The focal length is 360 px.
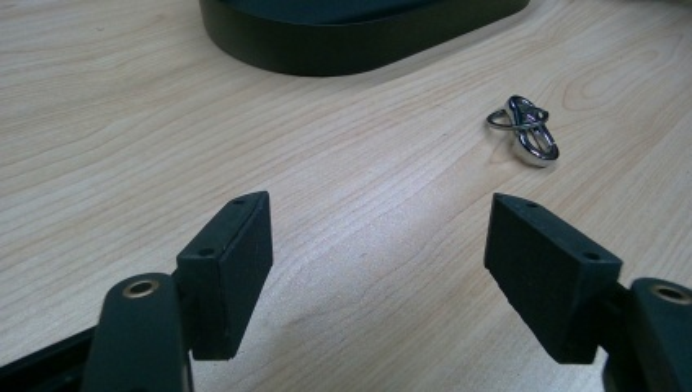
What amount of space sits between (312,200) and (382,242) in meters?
0.04

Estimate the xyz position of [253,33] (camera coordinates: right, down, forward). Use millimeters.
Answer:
(-51, -90, 194)

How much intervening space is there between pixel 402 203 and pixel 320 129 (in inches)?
2.31

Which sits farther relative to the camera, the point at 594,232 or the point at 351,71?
the point at 351,71

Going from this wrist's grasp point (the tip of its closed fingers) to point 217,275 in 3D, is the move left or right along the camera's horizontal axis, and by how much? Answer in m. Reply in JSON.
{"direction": "left", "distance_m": 0.034}

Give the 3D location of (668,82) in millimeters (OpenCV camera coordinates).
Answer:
(214, -76, 234)

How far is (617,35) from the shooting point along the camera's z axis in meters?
0.27

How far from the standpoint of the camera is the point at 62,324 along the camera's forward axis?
11.5 centimetres

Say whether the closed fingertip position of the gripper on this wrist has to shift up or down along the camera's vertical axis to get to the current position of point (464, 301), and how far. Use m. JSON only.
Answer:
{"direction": "down", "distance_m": 0.031}

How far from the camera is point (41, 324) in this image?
0.375 feet

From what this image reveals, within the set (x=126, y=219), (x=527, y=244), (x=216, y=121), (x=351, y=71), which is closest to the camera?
(x=527, y=244)

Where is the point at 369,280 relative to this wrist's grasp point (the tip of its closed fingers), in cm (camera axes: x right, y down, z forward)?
(-0.1, 2.4, 1.9)

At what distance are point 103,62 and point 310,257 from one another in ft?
0.57

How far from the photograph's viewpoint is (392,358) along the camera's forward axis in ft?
0.38

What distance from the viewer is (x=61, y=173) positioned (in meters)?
0.15

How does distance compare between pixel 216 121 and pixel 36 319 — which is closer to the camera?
pixel 36 319

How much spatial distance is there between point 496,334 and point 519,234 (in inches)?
2.23

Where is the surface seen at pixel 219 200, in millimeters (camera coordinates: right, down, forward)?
(-54, 2, 150)

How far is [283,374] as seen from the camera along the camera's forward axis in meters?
0.11

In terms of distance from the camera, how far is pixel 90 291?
122 millimetres

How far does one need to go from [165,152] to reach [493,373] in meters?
0.16

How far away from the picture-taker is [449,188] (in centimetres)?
16.3

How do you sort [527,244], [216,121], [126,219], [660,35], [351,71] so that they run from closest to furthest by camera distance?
1. [527,244]
2. [126,219]
3. [216,121]
4. [351,71]
5. [660,35]

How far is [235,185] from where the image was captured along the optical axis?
155mm

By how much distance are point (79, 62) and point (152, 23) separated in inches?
2.21

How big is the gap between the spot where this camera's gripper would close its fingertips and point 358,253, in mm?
30

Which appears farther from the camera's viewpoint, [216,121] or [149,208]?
[216,121]
